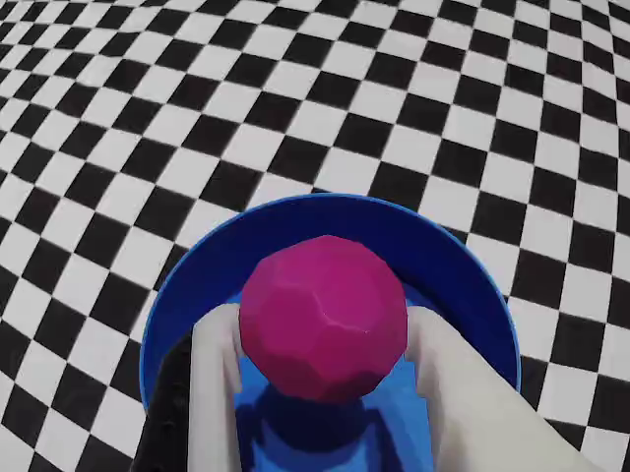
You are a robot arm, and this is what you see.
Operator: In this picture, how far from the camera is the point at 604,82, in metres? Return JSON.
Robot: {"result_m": 0.243}
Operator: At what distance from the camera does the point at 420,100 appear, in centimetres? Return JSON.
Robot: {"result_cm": 22.7}
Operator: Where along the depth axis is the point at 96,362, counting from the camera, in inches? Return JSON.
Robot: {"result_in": 6.5}
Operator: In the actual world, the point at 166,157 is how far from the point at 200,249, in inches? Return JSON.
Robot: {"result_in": 3.0}
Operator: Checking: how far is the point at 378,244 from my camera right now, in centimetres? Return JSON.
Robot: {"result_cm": 17.2}
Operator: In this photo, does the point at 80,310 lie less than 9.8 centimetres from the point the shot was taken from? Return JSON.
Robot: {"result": false}
